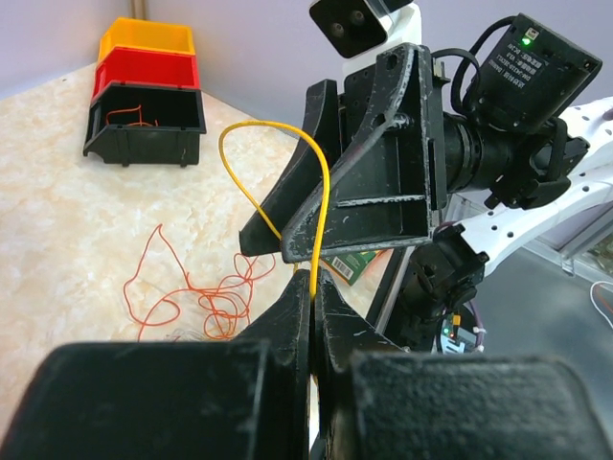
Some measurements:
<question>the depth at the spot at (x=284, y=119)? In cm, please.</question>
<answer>82.5 cm</answer>
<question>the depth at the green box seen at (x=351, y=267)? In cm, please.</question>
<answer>54.4 cm</answer>
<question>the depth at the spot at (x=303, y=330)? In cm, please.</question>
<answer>8.7 cm</answer>
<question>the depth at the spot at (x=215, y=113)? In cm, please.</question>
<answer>75.2 cm</answer>
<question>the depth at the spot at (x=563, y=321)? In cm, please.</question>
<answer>62.1 cm</answer>
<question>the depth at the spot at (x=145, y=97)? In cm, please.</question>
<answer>62.8 cm</answer>
